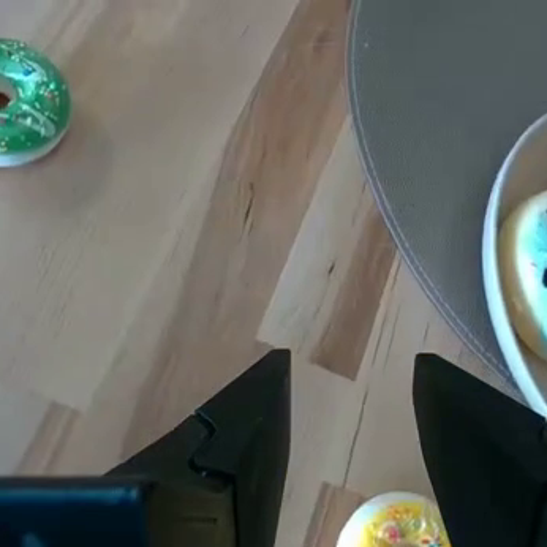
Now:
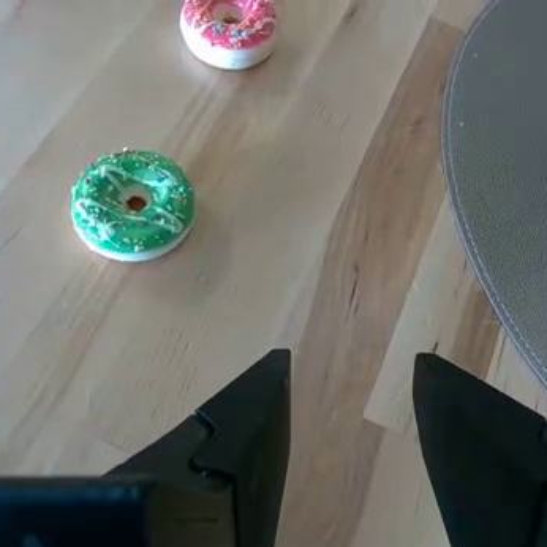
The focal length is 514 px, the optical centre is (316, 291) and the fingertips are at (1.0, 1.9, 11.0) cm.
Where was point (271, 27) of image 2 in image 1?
out of view
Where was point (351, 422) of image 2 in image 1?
[242, 344]
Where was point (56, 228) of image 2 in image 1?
out of view
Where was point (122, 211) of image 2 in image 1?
out of view
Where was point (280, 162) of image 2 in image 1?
[171, 67]
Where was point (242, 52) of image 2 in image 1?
out of view
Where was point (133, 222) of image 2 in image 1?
out of view
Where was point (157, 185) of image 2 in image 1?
[22, 79]
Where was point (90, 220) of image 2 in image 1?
out of view
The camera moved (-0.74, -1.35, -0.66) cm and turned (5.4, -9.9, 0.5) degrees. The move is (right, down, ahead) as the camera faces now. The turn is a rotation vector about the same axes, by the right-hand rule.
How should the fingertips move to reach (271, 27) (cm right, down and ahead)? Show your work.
In image 1: out of view, so can't triangulate
Depth by eye ≈ 25.2 cm
Right of the camera = (x − centre x) × depth / focal length = (271 − 316) × 25.2 / 514 = -2.2 cm
Down from the camera = (y − centre y) × depth / focal length = (27 − 291) × 25.2 / 514 = -12.9 cm
Offset = (right, down, depth) − fingertips = (-2.2, -12.9, 25.2) − (1.0, 1.9, 11.0) = (-3.2, -14.8, 14.2) cm
Would closing now pinch that exact spot? no
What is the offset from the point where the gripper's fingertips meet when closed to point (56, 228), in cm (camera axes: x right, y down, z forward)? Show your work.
In image 1: out of view, so can't triangulate
Depth by eye ≈ 21.3 cm
Right of the camera = (x − centre x) × depth / focal length = (56 − 316) × 21.3 / 514 = -10.8 cm
Down from the camera = (y − centre y) × depth / focal length = (228 − 291) × 21.3 / 514 = -2.6 cm
Offset = (right, down, depth) − fingertips = (-10.8, -2.6, 21.3) − (1.0, 1.9, 11.0) = (-11.8, -4.5, 10.3) cm
Would closing now pinch that exact spot? no
